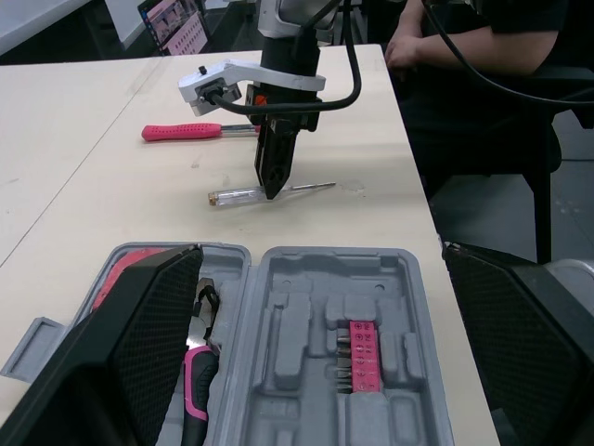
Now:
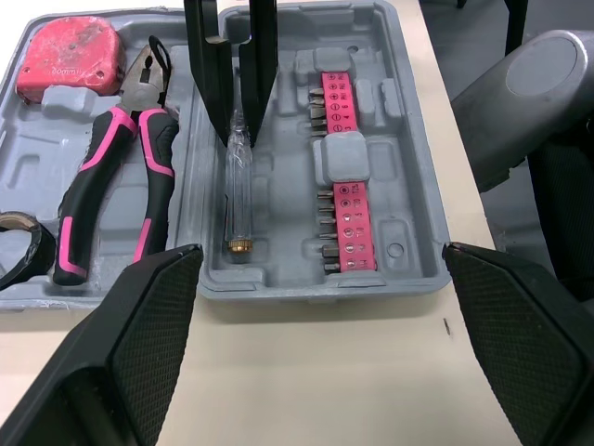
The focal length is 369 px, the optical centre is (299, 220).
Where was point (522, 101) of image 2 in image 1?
hidden
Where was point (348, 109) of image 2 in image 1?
[372, 364]
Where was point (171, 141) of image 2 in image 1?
[209, 382]
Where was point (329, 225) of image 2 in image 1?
out of view
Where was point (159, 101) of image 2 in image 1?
[204, 337]
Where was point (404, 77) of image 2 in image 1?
[425, 337]
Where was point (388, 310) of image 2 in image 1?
out of view
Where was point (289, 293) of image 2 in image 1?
out of view
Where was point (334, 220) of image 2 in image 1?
out of view
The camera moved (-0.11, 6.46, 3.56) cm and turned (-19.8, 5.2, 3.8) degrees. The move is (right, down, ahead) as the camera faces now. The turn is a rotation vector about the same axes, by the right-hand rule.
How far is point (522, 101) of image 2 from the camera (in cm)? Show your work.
In image 1: hidden, so can't triangulate
Depth by eye ≈ 32.9 cm
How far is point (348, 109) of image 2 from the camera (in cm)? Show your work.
In image 1: (372, 364)
Lens distortion: small
Corrected for the turn = (372, 364) rotated by (19.8, -5.2, -3.8) degrees = (338, 225)
Shift in y = 225 - 109 = 116 px
Pixels from centre = 225 - 220 = 5 px
Depth = (focal length × move down - pixels from centre × move ahead) / shift = (369 × 6.46 - 5 × 3.56) / 116 = (2383.74 - 17.8) / 116 = 2365.94 / 116 = 20.4 cm
